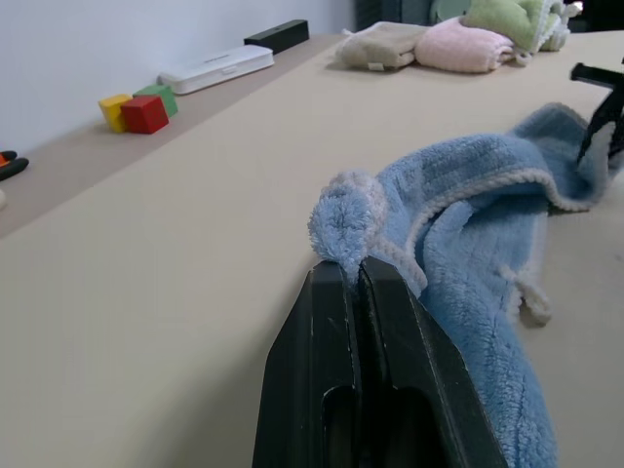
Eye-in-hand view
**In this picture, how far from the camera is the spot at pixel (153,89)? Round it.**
From the viewpoint of this photo, the spot at pixel (153,89) is 54 centimetres away.

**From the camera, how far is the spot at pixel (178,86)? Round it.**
The spot at pixel (178,86) has a depth from the camera of 62 centimetres.

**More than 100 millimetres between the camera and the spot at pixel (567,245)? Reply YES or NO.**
YES

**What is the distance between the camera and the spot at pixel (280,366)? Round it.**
Measured from the camera, the spot at pixel (280,366) is 6 centimetres away.

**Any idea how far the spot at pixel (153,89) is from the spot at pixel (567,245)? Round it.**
In the real scene, the spot at pixel (153,89) and the spot at pixel (567,245) are separated by 53 centimetres, point to point.

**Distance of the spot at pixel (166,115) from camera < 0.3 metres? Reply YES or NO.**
NO

